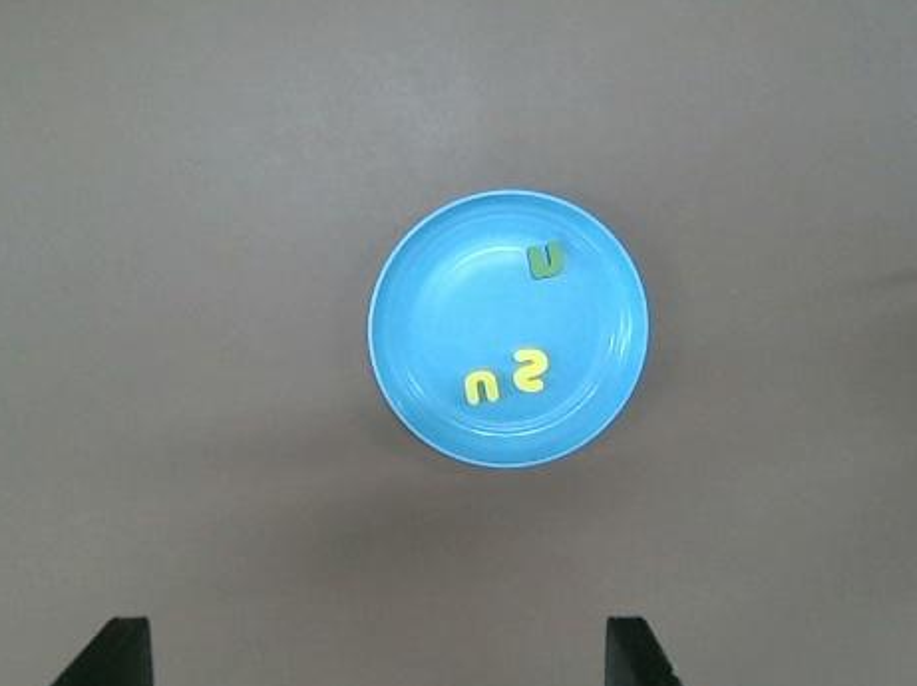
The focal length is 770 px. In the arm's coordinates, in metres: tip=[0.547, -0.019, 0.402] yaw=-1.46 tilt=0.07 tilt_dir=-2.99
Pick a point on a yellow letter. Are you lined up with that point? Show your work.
Yellow letter: pixel (528, 378)
Going straight down, the gripper lands at: (414, 340)
Error right in the image ≈ 0.082 m
Error up in the image ≈ -0.029 m
Image right, in the arm's axes = (cos(yaw), sin(yaw)) = (cos(-1.46), sin(-1.46)) = (0.111, -0.994)
Image up, in the arm's axes = (-sin(yaw), cos(yaw)) = (0.994, 0.111)
Move = error right * image right + error up * image up = 0.082 * (0.111, -0.994) + (-0.029) * (0.994, 0.111) = (-0.020, -0.085) m
Target = tip + move = (0.547, -0.019) + (-0.020, -0.085) = (0.527, -0.104) m
Distance to move = sqrt((-0.020)^2 + (-0.085)^2) = 0.087 m
Lined up (within 0.02 m)? 0.087 >= 0.02, so no
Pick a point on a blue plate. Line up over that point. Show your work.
Blue plate: pixel (510, 313)
Going straight down, the gripper lands at: (414, 340)
Error right in the image ≈ 0.070 m
Error up in the image ≈ 0.018 m
Image right, in the arm's axes = (cos(yaw), sin(yaw)) = (cos(-1.46), sin(-1.46)) = (0.111, -0.994)
Image up, in the arm's axes = (-sin(yaw), cos(yaw)) = (0.994, 0.111)
Move = error right * image right + error up * image up = 0.070 * (0.111, -0.994) + 0.018 * (0.994, 0.111) = (0.026, -0.068) m
Target = tip + move = (0.547, -0.019) + (0.026, -0.068) = (0.573, -0.087) m
Distance to move = sqrt(0.026^2 + (-0.068)^2) = 0.073 m
Lined up before the move (within 0.02 m)? 0.073 >= 0.02, so no
